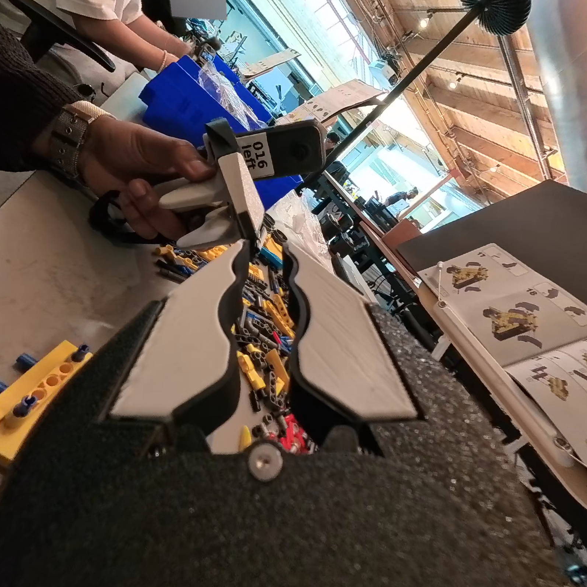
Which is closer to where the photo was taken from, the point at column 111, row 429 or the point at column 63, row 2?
The point at column 111, row 429.
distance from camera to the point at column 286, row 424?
~25.0 cm.
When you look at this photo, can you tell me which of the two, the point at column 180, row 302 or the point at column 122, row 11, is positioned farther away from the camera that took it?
The point at column 122, row 11.
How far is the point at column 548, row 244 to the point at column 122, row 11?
~120.0 cm.
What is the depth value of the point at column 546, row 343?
~38.8 cm.
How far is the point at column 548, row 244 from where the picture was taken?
~46.9 cm.
